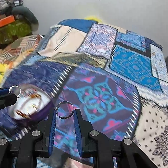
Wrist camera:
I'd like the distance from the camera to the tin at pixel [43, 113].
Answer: The tin at pixel [43, 113] is at a depth of 20.8 centimetres.
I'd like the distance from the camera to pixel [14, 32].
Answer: Pixel [14, 32] is at a depth of 118.3 centimetres.
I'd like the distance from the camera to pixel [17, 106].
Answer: Pixel [17, 106] is at a depth of 20.1 centimetres.
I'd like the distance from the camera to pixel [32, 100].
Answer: Pixel [32, 100] is at a depth of 22.2 centimetres.
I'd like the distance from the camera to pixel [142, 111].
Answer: Pixel [142, 111] is at a depth of 22.7 centimetres.
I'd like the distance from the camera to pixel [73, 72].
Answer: Pixel [73, 72] is at a depth of 29.7 centimetres.
